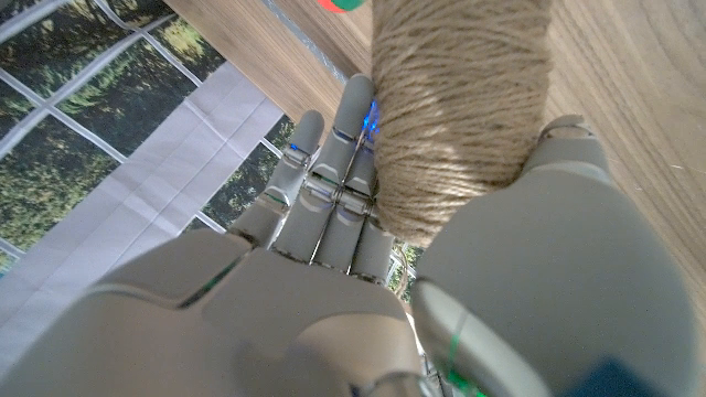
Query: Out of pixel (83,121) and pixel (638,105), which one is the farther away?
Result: pixel (83,121)
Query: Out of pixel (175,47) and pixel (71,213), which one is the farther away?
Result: pixel (175,47)
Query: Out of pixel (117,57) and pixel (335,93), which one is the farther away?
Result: pixel (117,57)
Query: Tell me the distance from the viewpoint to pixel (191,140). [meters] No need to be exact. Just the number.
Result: 0.51
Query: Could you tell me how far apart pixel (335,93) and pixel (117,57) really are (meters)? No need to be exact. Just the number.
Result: 0.43
